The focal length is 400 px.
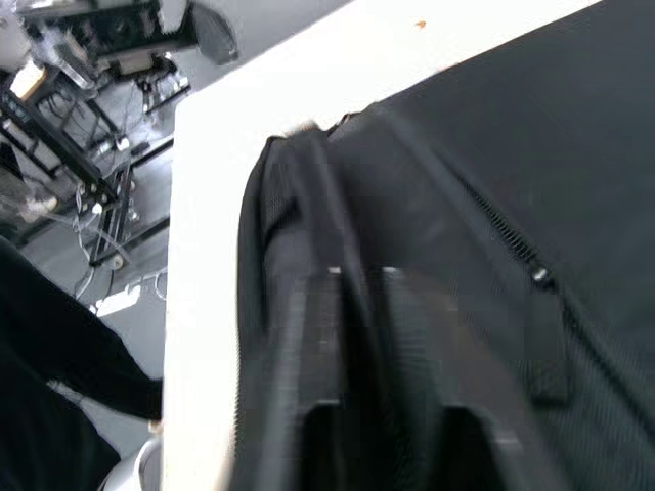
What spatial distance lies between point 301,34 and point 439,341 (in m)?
0.600

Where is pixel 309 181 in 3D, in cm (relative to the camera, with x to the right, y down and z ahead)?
(-0.8, -3.0, 20.0)

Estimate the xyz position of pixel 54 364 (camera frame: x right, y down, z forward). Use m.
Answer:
(-0.533, 0.239, 0.794)

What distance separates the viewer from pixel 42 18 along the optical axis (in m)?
0.241

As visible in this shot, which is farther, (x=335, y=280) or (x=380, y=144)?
(x=380, y=144)

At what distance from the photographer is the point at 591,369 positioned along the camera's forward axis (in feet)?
0.388

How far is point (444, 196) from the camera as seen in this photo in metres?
0.184

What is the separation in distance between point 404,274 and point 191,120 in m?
0.486

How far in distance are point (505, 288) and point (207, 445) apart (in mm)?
152

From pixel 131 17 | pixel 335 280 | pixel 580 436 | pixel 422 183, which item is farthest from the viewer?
pixel 131 17

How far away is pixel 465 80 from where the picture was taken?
0.257m

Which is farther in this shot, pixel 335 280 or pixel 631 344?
pixel 631 344

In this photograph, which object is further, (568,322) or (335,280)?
(568,322)

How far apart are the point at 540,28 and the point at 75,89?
12.76 inches

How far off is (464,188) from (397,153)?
0.046 meters

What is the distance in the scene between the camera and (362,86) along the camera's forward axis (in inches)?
14.98

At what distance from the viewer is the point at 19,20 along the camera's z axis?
24.0 cm

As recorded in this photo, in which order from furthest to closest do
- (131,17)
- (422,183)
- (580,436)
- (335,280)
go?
1. (131,17)
2. (422,183)
3. (580,436)
4. (335,280)

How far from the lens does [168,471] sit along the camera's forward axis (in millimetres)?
190

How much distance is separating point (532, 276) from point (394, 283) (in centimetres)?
8.6

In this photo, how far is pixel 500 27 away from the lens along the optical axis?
34.8cm

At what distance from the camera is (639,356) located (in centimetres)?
11.4

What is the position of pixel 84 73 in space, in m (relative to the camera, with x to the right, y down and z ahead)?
(-0.153, -0.108, 0.255)
